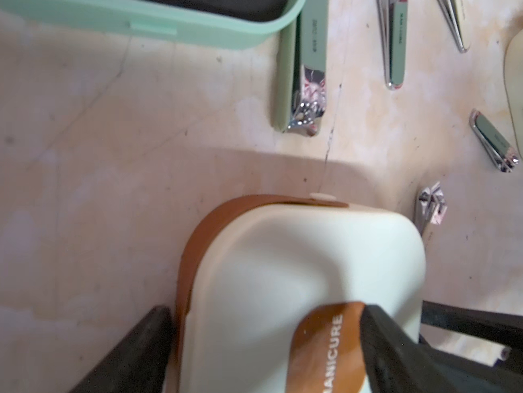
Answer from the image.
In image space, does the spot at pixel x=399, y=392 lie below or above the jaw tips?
The spot at pixel x=399, y=392 appears below the jaw tips in the image.
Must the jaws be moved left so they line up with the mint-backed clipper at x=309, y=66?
nope
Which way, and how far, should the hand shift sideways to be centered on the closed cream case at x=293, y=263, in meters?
I'd say 0.010 meters to the right.
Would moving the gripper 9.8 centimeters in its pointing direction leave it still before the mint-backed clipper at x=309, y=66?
nope
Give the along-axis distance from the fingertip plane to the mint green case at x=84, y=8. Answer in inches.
Estimated 0.7 inches.
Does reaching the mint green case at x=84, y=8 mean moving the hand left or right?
The mint green case at x=84, y=8? left.
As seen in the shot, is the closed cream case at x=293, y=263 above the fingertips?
Yep.
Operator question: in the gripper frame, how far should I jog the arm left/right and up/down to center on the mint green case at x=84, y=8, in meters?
Go 0.047 meters to the left and 0.091 meters up.
